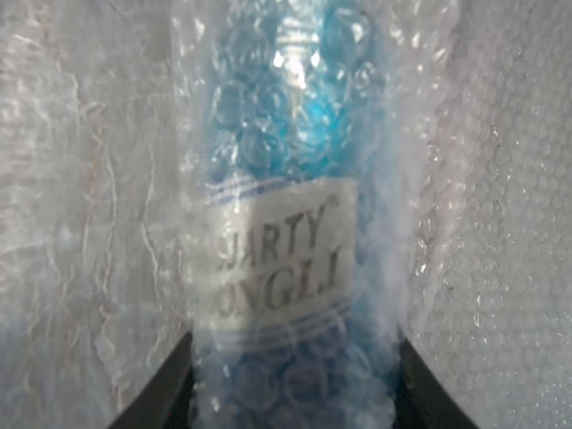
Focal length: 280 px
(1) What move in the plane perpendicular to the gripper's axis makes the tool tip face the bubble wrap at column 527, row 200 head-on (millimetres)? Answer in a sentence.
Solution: You'd go 130 mm right and 9 mm up.
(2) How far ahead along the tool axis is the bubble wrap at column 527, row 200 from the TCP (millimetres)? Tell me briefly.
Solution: The bubble wrap at column 527, row 200: 69 mm.
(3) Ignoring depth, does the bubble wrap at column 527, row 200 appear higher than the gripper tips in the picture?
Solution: Yes.
